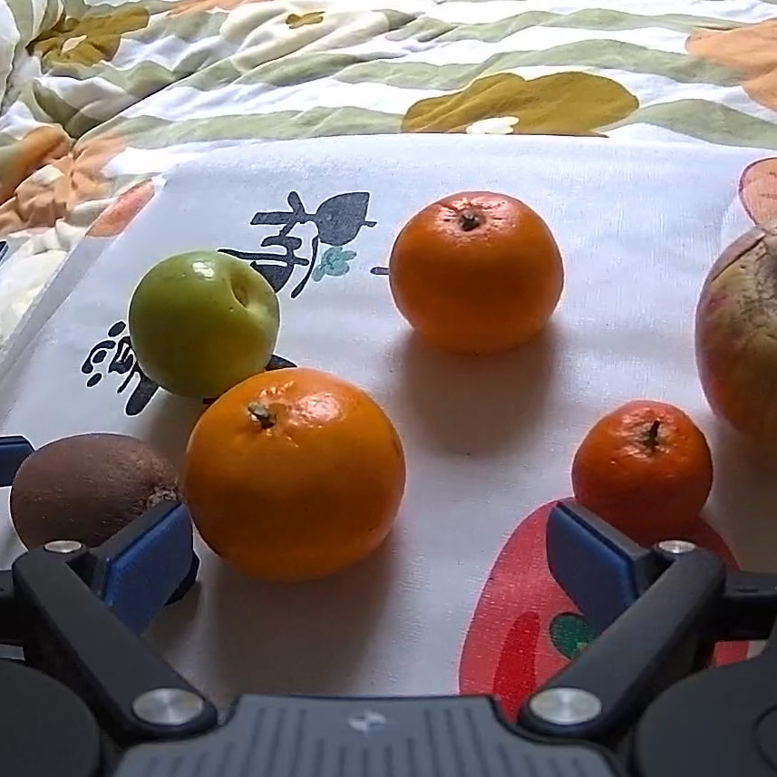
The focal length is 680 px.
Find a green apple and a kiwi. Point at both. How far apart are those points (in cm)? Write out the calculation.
Green apple: at (200, 315), depth ≈ 21.8 cm
Kiwi: at (80, 487), depth ≈ 18.9 cm
Offset in the image plane ≈ 6.2 cm
Depth offset = 21.8 - 18.9 = 2.9 cm
Straight-line distance = sqrt(offset in the image plane^2 + depth offset^2) = sqrt(6.2^2 + 2.9^2) = 6.8 cm
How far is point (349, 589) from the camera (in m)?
0.185
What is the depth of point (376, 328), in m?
0.251
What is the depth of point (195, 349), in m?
0.220
